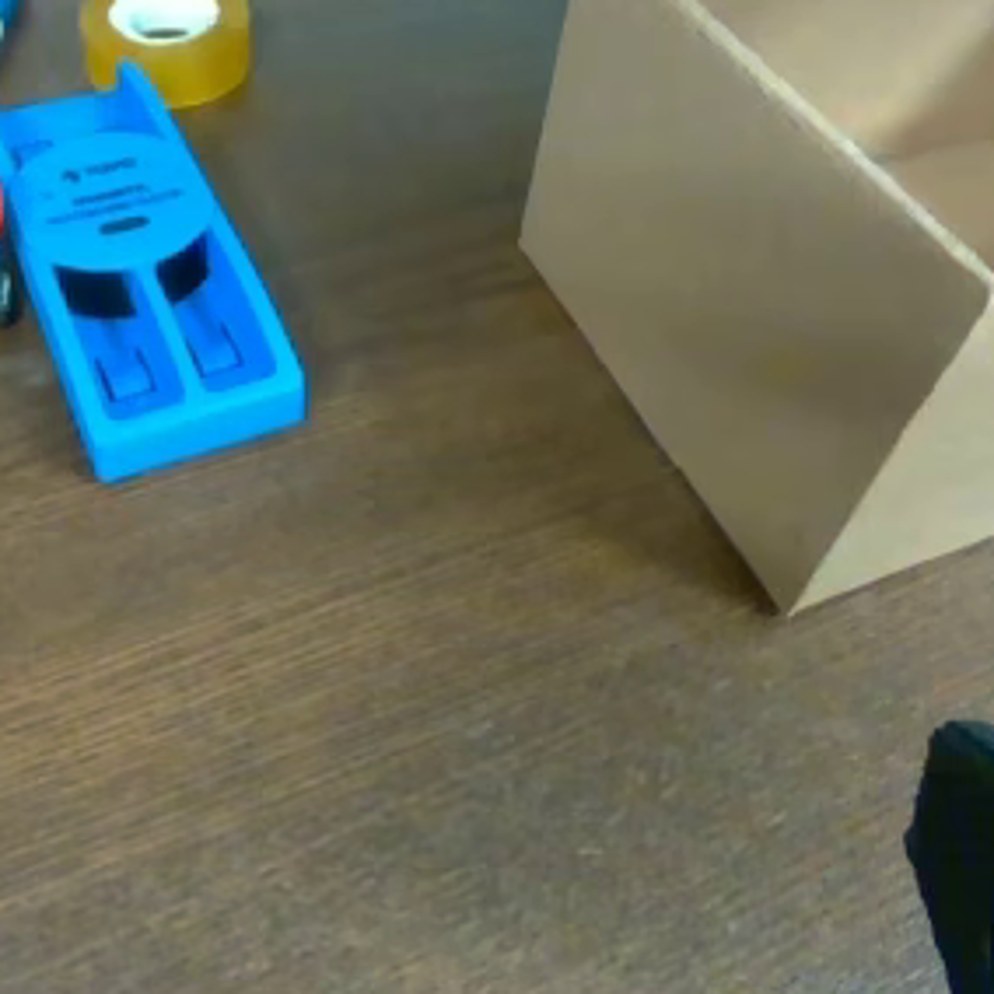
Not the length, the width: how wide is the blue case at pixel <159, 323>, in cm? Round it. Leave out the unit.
5

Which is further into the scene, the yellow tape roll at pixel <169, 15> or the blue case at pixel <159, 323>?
yellow tape roll

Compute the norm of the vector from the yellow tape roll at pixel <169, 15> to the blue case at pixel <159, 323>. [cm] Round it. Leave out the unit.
14

